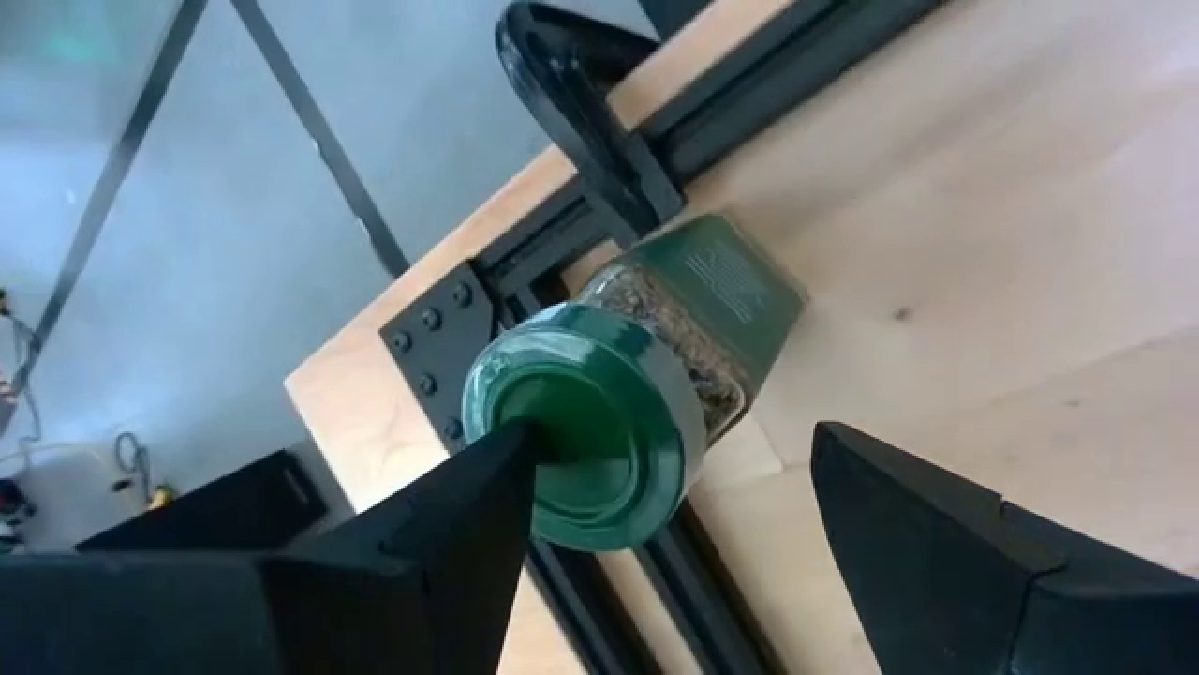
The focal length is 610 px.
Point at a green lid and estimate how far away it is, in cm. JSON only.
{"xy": [581, 374], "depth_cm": 10.1}
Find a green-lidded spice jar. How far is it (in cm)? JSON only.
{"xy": [634, 366], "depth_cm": 10.1}
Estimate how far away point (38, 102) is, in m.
2.09
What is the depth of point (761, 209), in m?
0.18
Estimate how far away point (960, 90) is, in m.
0.15
